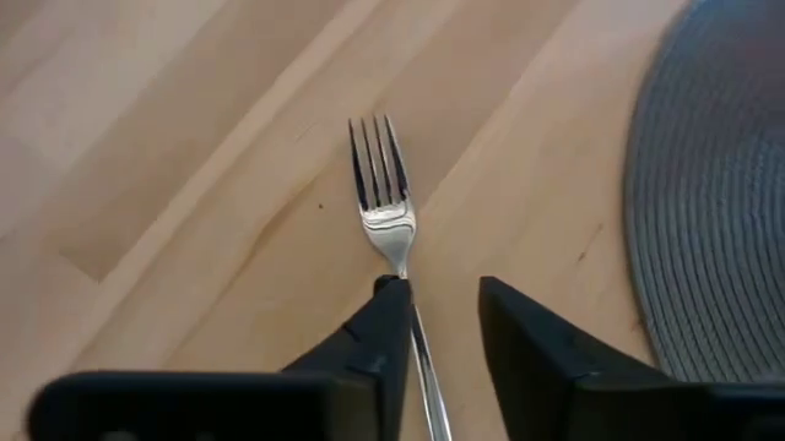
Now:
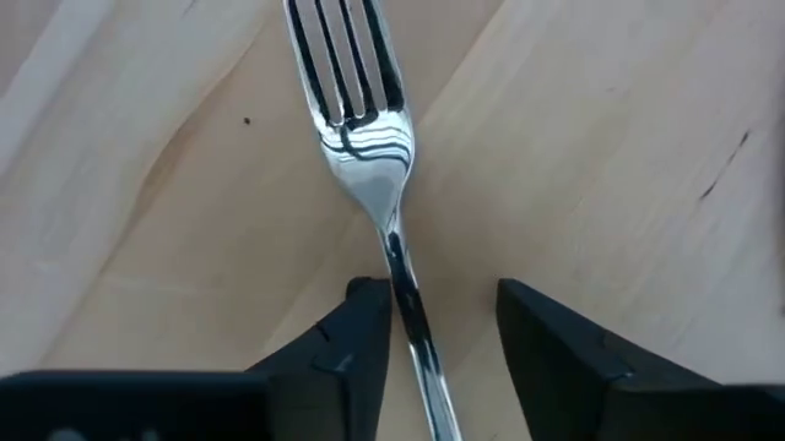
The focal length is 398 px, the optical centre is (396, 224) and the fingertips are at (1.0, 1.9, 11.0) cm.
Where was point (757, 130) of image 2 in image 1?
[606, 223]
